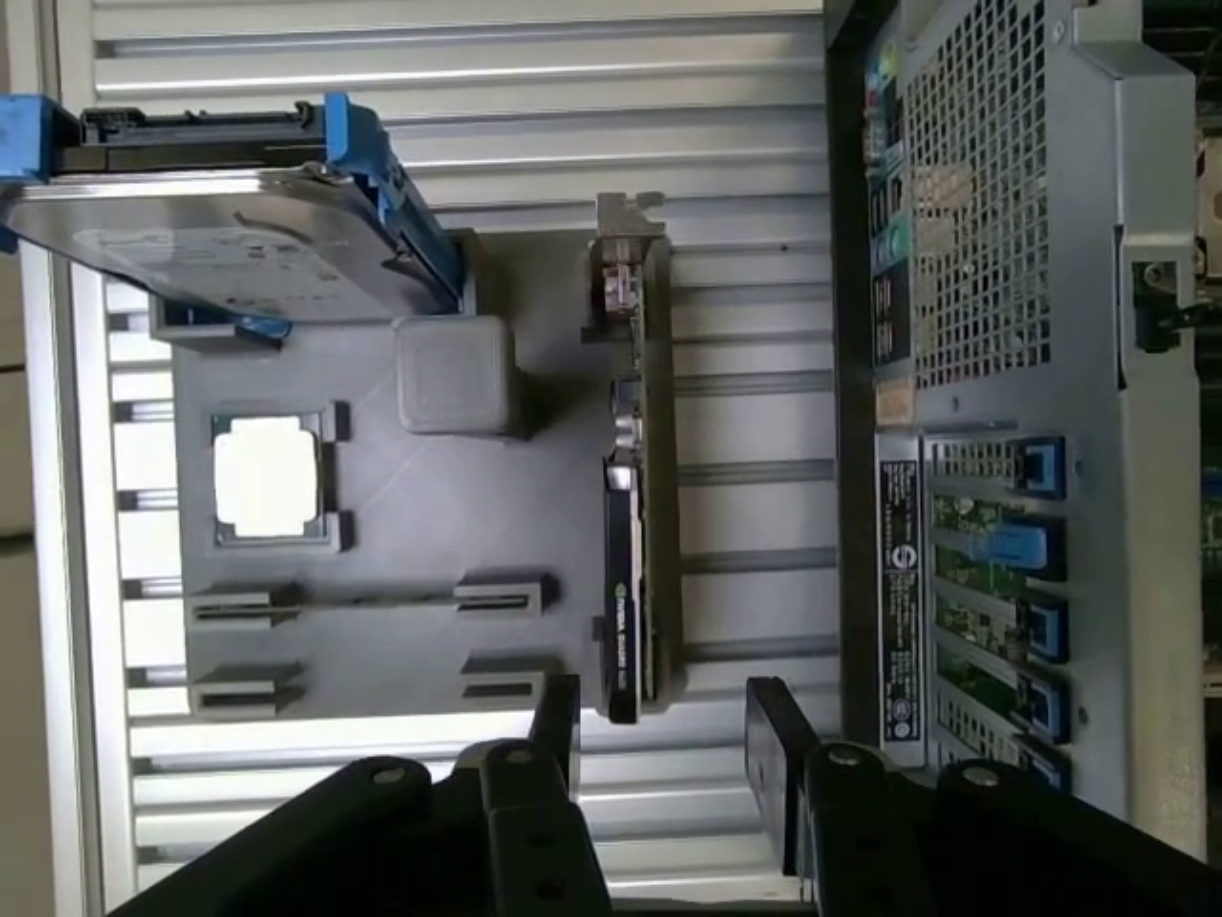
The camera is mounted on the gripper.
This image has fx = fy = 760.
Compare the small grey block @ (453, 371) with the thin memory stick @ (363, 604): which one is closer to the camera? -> The small grey block.
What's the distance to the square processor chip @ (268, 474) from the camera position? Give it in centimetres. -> 31.1 centimetres.
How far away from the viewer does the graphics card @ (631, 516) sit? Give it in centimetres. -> 25.3 centimetres.
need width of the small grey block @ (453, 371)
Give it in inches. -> 1.1 inches.
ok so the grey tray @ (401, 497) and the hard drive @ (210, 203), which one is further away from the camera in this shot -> The grey tray.
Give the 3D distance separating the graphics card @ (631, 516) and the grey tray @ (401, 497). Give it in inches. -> 4.8 inches.
